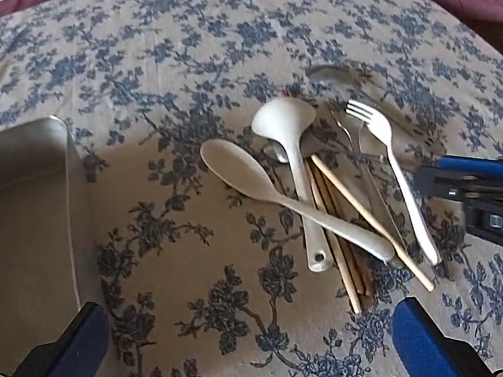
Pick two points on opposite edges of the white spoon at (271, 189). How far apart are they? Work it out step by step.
Real size ≈ 15.2 cm
Edge pixels: (202, 146), (385, 261)
Apparent size = sqrt((385 - 202)^2 + (261 - 146)^2) = 216 px
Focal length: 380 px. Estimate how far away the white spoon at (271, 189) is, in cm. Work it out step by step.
Distance = focal length * real size / apparent size = 380 * 15.2 / 216 = 26.7 cm
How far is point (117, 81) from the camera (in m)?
0.363
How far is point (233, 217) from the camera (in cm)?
26.0
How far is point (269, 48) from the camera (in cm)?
39.9
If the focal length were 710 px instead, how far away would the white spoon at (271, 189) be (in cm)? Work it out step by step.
Distance = focal length * real size / apparent size = 710 * 15.2 / 216 = 50.0 cm
